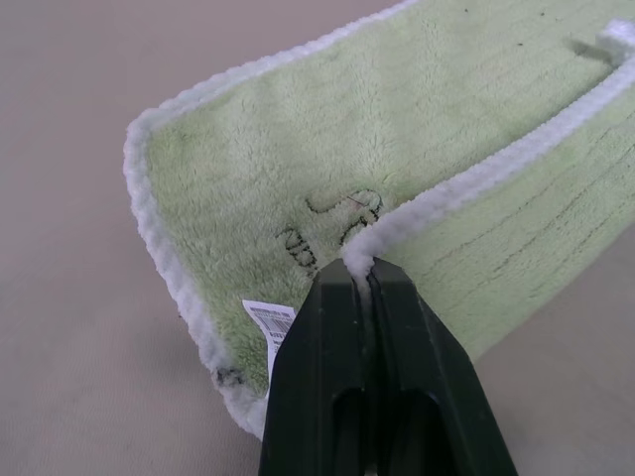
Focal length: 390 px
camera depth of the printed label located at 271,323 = 0.097 meters
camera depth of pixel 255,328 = 0.100 meters
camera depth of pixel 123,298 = 0.122 meters
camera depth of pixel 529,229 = 0.117 meters
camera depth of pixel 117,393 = 0.110 meters
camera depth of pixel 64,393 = 0.110 meters
